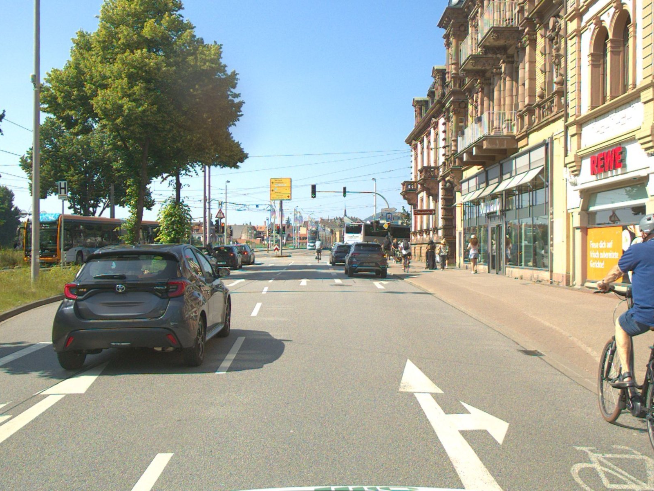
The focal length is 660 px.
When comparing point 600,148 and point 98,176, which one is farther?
point 98,176

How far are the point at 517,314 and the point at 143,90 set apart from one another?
18873 mm

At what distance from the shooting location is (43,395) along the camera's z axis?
6.85 meters

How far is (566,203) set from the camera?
21687 mm

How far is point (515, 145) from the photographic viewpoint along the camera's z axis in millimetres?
26798

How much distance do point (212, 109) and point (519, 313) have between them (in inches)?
787

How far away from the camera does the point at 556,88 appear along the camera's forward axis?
74.7 ft

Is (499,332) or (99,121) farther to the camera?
(99,121)

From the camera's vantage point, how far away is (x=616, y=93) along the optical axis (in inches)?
717

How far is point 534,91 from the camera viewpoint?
2569 centimetres

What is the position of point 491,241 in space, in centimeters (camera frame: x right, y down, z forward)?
(760, -16, 3047)

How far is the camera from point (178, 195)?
4046 centimetres

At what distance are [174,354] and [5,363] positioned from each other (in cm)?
298

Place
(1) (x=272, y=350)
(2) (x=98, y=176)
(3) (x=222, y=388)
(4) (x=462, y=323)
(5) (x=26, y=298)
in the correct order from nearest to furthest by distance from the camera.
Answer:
1. (3) (x=222, y=388)
2. (1) (x=272, y=350)
3. (4) (x=462, y=323)
4. (5) (x=26, y=298)
5. (2) (x=98, y=176)

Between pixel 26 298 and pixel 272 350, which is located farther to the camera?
pixel 26 298

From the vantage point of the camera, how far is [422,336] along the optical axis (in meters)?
11.0

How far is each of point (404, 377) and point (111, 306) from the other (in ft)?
11.1

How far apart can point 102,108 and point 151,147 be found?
4.58 meters

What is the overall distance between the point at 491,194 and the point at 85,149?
48135 millimetres

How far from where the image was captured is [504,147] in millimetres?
28588

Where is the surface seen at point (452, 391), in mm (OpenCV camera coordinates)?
(1330, 1474, 6985)

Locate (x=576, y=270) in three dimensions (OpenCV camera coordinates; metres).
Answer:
(8.07, 0.77, 21.25)

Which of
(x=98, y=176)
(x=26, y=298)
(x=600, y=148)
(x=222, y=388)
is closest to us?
(x=222, y=388)
